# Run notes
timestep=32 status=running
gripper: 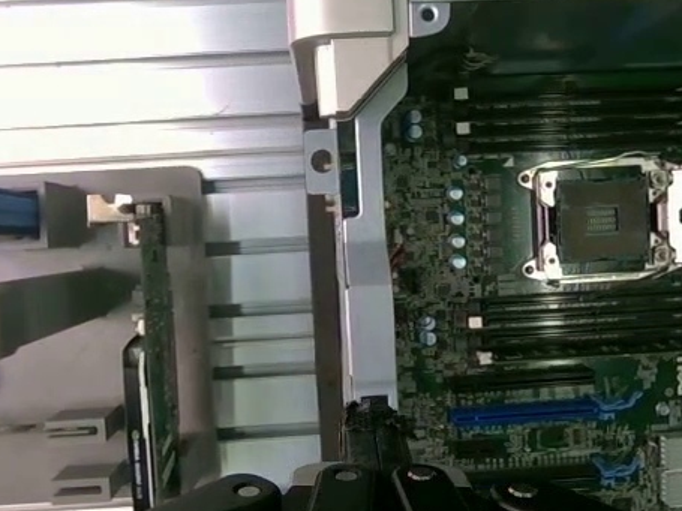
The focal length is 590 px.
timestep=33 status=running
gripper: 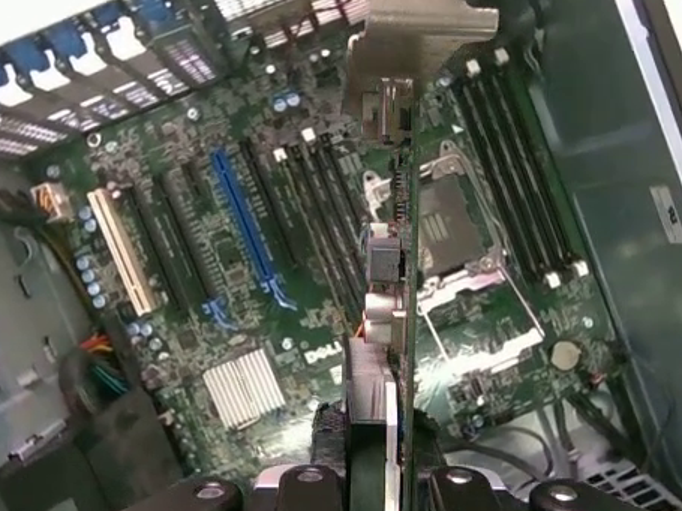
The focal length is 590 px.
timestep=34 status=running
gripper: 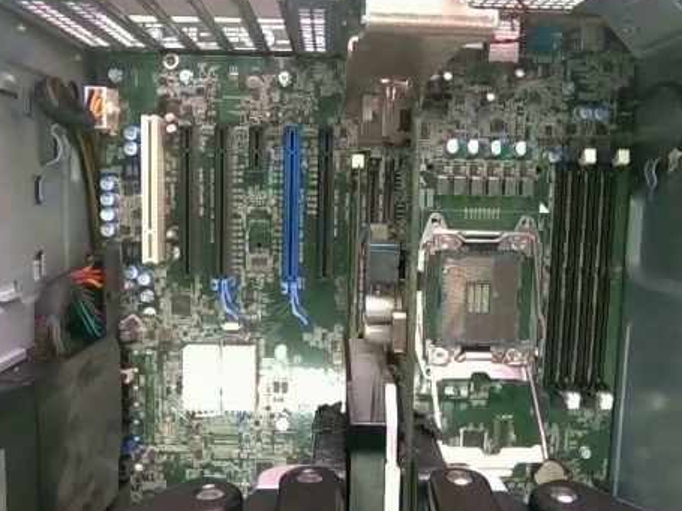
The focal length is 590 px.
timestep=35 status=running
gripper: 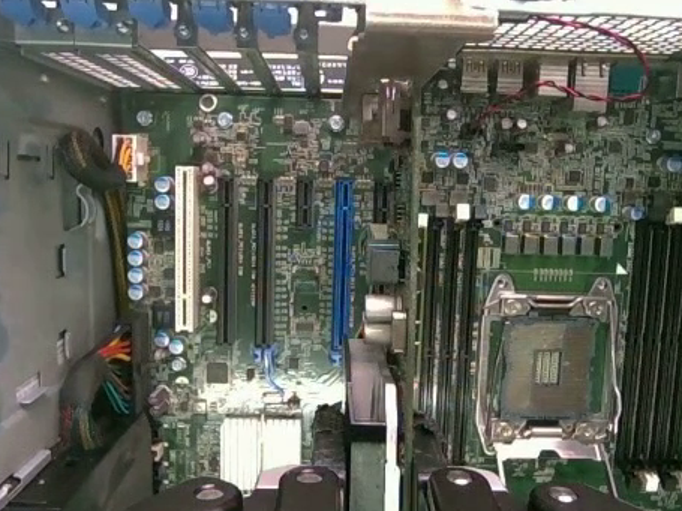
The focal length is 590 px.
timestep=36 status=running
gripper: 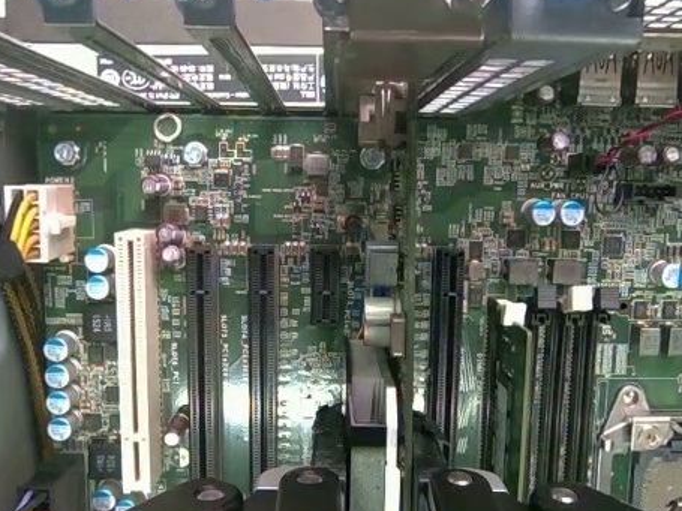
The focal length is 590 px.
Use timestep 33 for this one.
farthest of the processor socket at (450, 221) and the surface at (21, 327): processor socket at (450, 221)
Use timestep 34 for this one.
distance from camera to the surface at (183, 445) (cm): 37.2
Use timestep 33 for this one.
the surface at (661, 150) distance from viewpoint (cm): 26.0
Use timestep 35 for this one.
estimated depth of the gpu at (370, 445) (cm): 12.6
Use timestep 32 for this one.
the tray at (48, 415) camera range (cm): 37.3
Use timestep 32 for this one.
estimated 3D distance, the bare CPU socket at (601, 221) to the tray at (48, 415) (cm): 36.7
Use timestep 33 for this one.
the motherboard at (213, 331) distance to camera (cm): 39.8
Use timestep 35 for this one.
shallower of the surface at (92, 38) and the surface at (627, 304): surface at (92, 38)
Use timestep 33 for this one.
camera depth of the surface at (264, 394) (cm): 39.4
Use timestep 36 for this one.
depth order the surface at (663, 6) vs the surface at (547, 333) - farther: surface at (547, 333)
